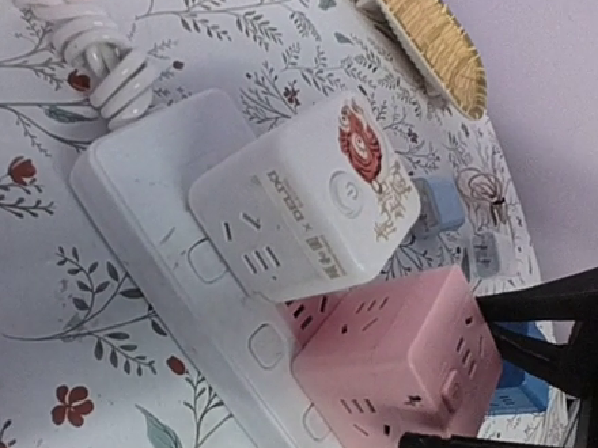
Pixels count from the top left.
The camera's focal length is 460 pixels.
Q1. Which way across the photo must the pink cube at (402, 359) be dragged so that it reaches the white adapter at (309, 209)? Answer right or left.
A1. left

Q2. With the pink cube at (402, 359) as the fixed target, is the white adapter moved down or up in the image?
A2. down

Q3. Is the white adapter thinner than 9.9 centimeters across? Return a boolean.
A3. true

